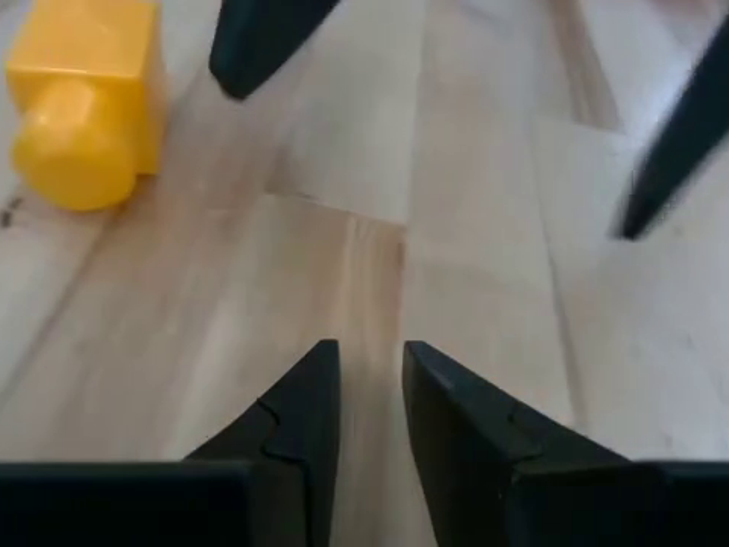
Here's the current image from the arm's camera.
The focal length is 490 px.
Q1. What's the distance from my viewpoint to the yellow brick at pixel 88,107?
a. 30 mm b. 109 mm c. 57 mm
A1. b. 109 mm

Q2. ok so point 313,110 and point 41,290, which one is further away from the camera in this shot
a. point 41,290 b. point 313,110
A2. b. point 313,110

Q3. Is point 208,389 farther from the camera than point 365,312, or is it the other way around?
a. point 365,312 b. point 208,389
A3. a. point 365,312

Q4. What is the Euclidean distance between point 91,148 and the yellow brick at pixel 88,107?
a. 10 mm b. 42 mm c. 87 mm d. 20 mm
A4. a. 10 mm

Q5. Camera-to-point 126,163 range?
a. 117 mm b. 206 mm
A5. a. 117 mm

